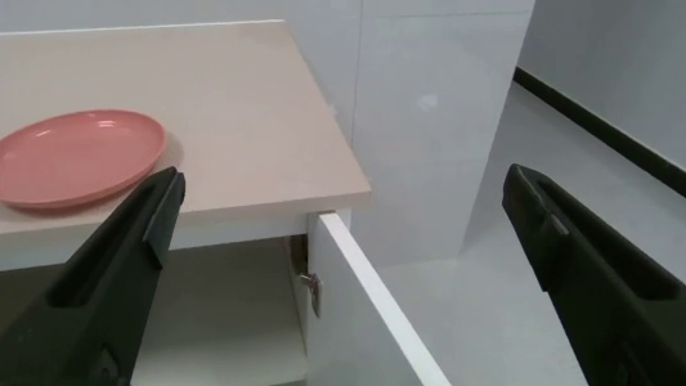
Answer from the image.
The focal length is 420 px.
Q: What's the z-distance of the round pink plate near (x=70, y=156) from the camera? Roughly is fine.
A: 16 in
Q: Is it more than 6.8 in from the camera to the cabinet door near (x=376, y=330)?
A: yes
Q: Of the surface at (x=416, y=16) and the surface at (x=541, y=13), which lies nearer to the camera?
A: the surface at (x=416, y=16)
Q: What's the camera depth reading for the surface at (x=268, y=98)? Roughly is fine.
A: 21 in
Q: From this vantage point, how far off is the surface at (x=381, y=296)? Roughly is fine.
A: 13 in
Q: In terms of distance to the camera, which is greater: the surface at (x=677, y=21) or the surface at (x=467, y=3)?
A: the surface at (x=677, y=21)
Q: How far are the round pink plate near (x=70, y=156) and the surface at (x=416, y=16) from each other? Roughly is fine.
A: 31 in
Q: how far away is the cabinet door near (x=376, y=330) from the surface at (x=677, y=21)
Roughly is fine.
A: 67 in
